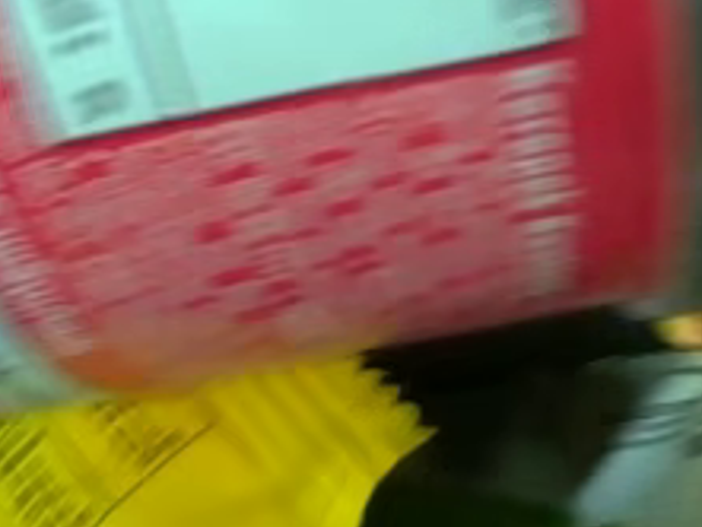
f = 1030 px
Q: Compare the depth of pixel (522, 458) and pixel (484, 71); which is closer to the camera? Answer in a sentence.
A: Pixel (484, 71) is the nearer one.
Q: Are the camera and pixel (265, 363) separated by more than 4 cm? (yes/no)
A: Yes
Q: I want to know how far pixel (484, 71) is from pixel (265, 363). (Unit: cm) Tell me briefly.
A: Approximately 2.6 cm.
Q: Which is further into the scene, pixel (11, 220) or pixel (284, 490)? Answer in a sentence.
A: That would be pixel (284, 490).
